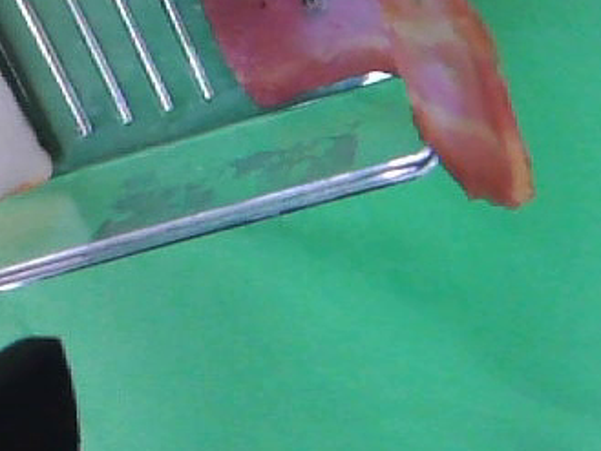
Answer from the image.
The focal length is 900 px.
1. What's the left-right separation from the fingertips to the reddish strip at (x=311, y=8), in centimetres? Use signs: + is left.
+2.8
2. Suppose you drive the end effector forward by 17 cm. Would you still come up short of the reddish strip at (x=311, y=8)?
No
